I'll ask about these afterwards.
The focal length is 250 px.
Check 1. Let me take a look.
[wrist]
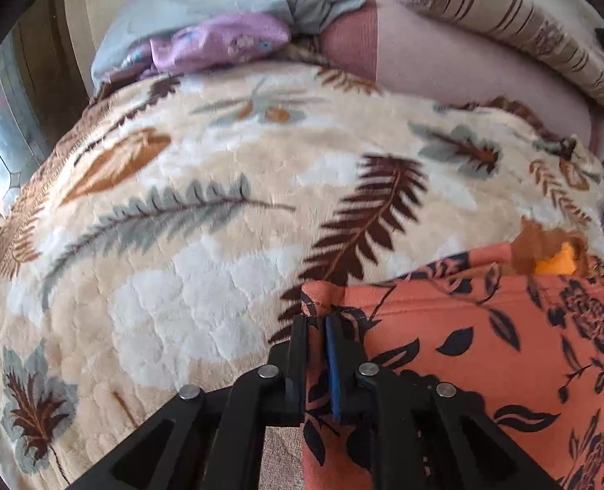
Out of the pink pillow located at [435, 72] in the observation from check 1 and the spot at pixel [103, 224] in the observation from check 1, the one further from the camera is the pink pillow located at [435, 72] in the observation from check 1.
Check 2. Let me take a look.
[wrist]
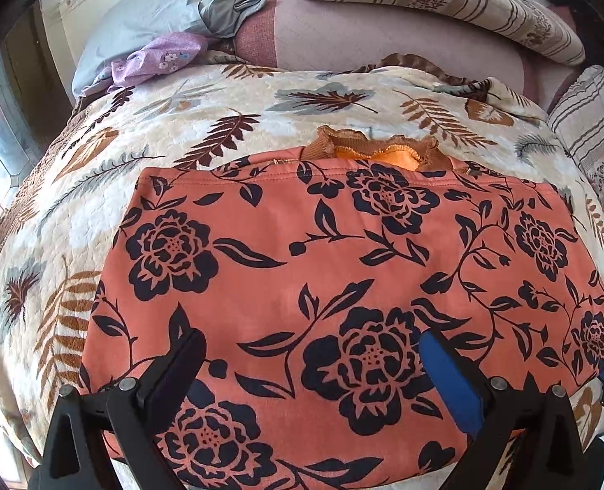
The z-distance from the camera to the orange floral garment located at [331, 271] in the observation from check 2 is 156 mm.
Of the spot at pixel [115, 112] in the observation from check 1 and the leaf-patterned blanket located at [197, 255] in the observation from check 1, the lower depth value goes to the leaf-patterned blanket located at [197, 255] in the observation from check 1.
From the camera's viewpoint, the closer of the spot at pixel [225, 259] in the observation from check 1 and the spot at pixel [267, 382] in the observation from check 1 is the spot at pixel [267, 382] in the observation from check 1.
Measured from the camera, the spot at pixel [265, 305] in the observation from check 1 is 138 mm away.
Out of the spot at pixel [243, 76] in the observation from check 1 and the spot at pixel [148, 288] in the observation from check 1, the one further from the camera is the spot at pixel [243, 76] in the observation from check 1.
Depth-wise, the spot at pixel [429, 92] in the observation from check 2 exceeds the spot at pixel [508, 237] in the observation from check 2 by 189 mm.
